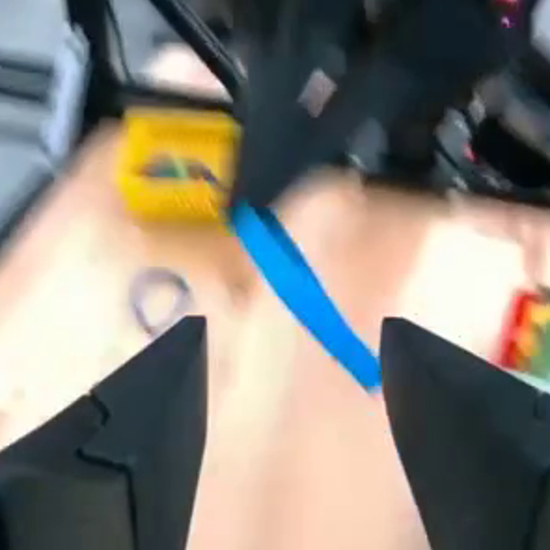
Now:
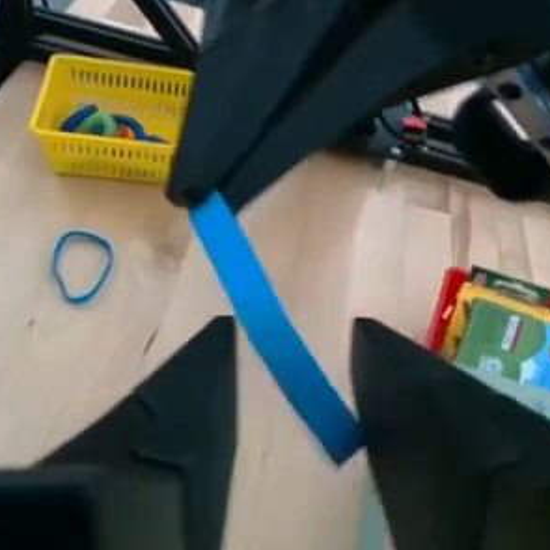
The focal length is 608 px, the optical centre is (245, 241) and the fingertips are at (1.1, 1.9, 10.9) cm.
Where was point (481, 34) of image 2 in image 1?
[451, 67]
